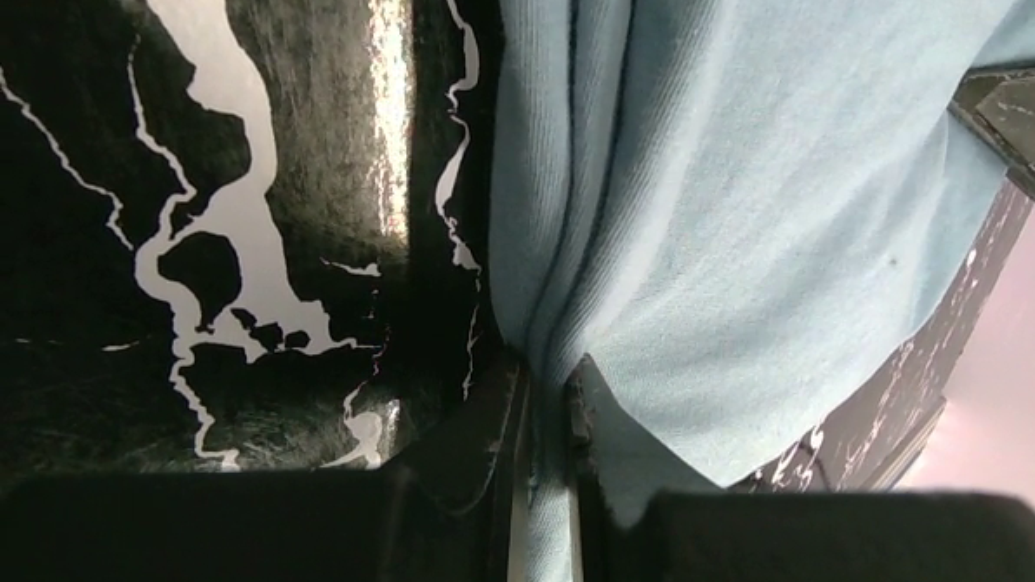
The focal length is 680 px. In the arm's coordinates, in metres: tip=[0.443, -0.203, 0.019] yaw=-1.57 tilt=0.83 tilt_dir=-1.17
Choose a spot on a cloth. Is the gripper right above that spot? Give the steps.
Cloth: at (742, 193)
Going straight down, the gripper lands at: (525, 348)
Error right in the image ≈ 0.056 m
Error up in the image ≈ 0.027 m
Image right, in the arm's axes = (cos(yaw), sin(yaw)) = (cos(-1.57), sin(-1.57)) = (0.001, -1.000)
Image up, in the arm's axes = (-sin(yaw), cos(yaw)) = (1.000, 0.001)
Move = error right · image right + error up · image up = 0.056 · (0.001, -1.000) + 0.027 · (1.000, 0.001) = (0.027, -0.056) m
Goal = tip + move = (0.443, -0.203) + (0.027, -0.056) = (0.470, -0.259) m
Length of the move = √(0.027² + (-0.056)²) = 0.062 m
Lined up (within 0.02 m)? 0.062 ≥ 0.02, so no
